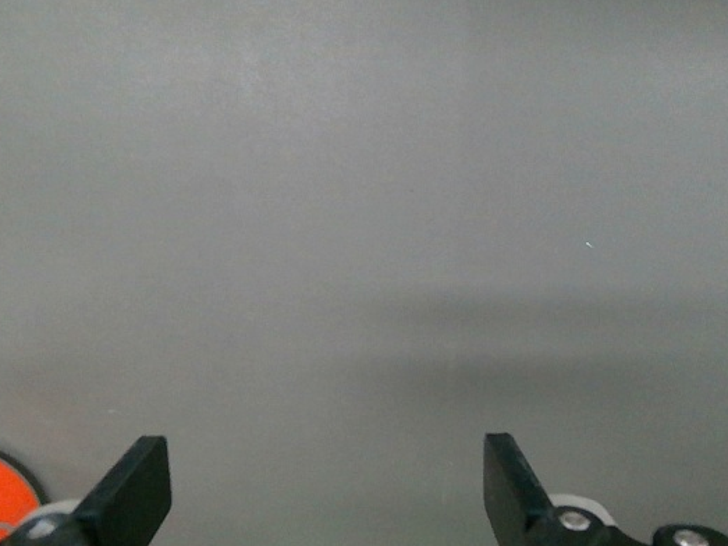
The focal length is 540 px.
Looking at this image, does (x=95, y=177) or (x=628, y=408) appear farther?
(x=628, y=408)

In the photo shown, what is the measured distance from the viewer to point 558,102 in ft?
1.72

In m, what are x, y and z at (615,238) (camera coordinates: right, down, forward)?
(0.258, -0.035, 0.551)

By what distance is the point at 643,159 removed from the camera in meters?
0.54

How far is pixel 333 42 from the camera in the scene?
0.52m

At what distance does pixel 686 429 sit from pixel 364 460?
0.36 metres

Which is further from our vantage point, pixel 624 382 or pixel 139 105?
pixel 624 382

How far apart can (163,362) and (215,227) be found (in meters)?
0.16

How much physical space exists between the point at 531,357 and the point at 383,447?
0.622ft

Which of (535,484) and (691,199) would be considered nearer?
(535,484)

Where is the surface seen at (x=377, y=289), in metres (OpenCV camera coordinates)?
(0.015, 0.017, 0.564)

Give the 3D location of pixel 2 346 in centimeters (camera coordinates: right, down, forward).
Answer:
(-39.5, 8.0, 58.3)

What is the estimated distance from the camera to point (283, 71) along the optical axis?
1.711 ft

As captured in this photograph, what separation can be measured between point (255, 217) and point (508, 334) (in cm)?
29.2

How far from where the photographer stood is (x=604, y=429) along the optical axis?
593 mm

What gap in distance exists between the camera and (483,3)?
0.51 meters

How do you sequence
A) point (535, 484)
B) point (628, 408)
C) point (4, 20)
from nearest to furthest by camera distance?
point (535, 484) → point (4, 20) → point (628, 408)

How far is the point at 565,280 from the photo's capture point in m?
0.56

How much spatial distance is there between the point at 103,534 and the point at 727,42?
630 mm

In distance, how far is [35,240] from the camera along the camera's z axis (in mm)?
559

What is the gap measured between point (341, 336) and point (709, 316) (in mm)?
389

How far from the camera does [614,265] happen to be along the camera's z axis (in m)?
0.56

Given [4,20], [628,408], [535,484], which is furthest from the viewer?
[628,408]
